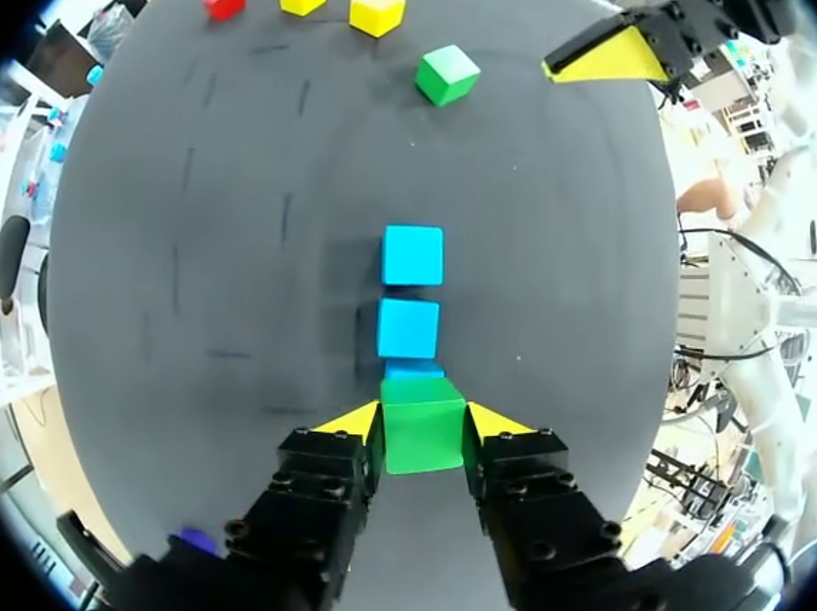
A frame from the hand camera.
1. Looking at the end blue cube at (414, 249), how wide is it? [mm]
My estimate is 31 millimeters.
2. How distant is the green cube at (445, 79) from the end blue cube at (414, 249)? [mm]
About 115 millimeters.
